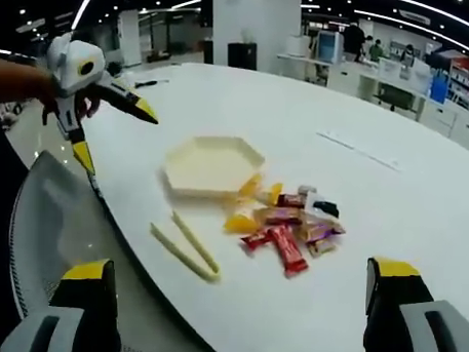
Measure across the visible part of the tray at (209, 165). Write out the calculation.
Physical size ≈ 20.7 cm
Opposite edges: (164, 166), (260, 166)
Apparent size = 260 - 164 = 96 px
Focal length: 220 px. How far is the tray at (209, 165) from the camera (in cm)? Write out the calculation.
Depth = focal length * physical size / apparent size = 220 * 20.7 / 96 = 47.4 cm
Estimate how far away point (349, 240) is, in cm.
31.6
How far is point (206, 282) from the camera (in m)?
0.264
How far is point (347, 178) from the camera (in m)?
0.455
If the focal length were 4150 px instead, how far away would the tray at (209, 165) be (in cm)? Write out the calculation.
Depth = focal length * physical size / apparent size = 4150 * 20.7 / 96 = 894.8 cm
